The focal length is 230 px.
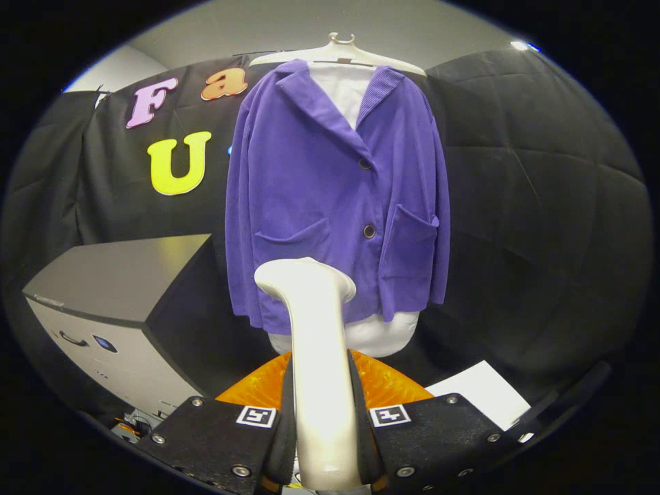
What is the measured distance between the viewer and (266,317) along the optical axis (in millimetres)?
386

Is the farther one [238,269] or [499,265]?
[499,265]

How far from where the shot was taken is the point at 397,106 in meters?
0.312

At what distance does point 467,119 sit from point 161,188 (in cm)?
128.4

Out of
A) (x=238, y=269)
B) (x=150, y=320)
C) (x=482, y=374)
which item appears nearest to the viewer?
(x=150, y=320)

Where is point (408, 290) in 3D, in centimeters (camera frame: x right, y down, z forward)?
(15.4, 9.5, 41.3)

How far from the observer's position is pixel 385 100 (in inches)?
11.93

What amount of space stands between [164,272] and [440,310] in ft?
3.223

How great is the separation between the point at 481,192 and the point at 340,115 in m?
0.613

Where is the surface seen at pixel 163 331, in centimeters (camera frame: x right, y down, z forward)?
(-20.2, 11.4, 19.9)

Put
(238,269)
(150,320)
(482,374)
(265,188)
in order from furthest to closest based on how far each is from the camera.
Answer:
(482,374)
(238,269)
(265,188)
(150,320)

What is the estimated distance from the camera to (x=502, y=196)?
55.6 centimetres

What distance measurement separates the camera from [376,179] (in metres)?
0.341

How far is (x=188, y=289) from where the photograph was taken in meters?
0.292

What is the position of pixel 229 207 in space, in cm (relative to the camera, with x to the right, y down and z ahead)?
(-17.4, -8.1, 36.2)

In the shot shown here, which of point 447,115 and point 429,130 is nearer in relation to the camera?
point 429,130

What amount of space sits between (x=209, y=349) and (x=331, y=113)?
0.499 m

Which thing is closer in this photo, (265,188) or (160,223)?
(265,188)

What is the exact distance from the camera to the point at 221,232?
34.74 inches

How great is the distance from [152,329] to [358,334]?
0.363 m

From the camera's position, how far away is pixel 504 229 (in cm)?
56.5

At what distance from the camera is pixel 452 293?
805mm

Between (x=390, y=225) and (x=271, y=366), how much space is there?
0.989ft
